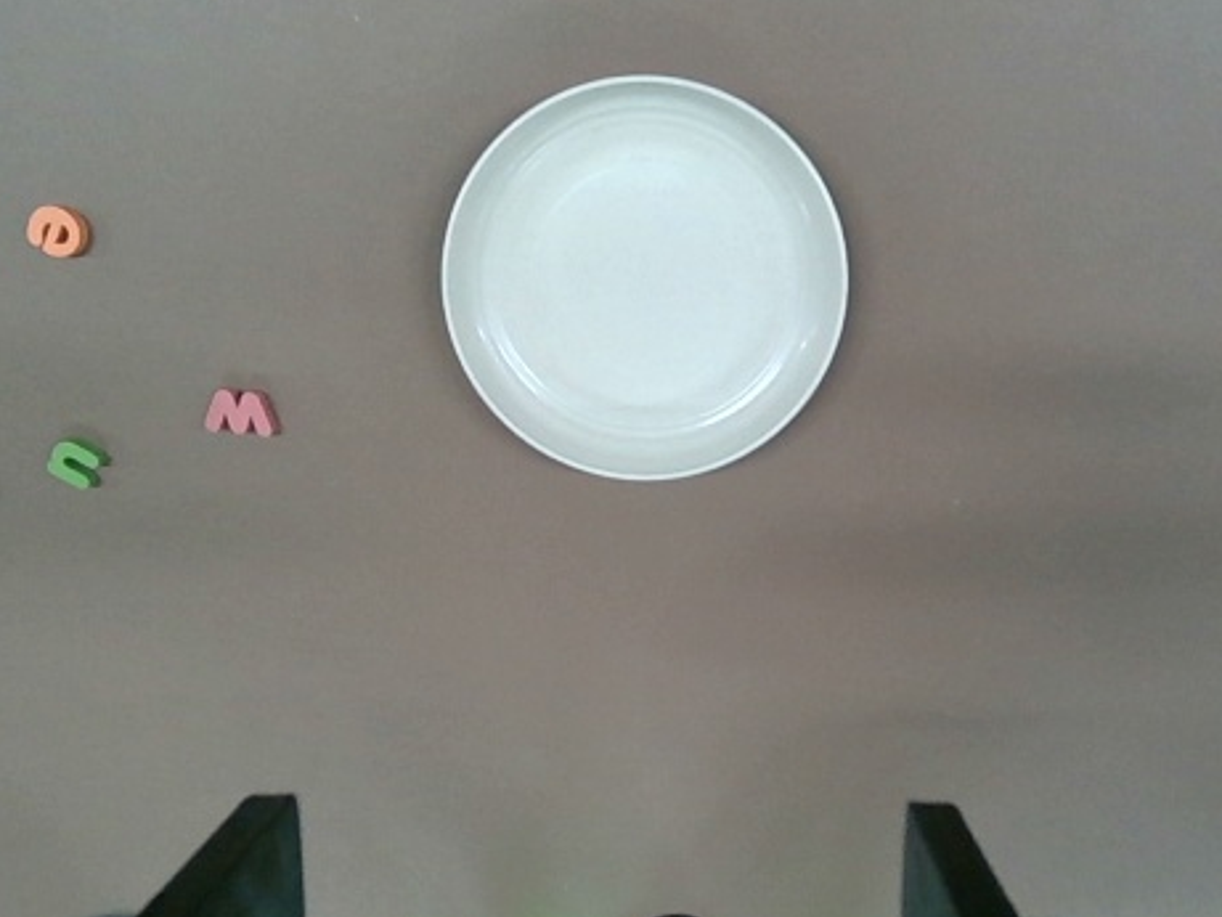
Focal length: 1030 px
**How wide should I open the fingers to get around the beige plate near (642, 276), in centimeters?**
19.9

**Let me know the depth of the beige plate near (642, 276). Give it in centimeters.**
52.1

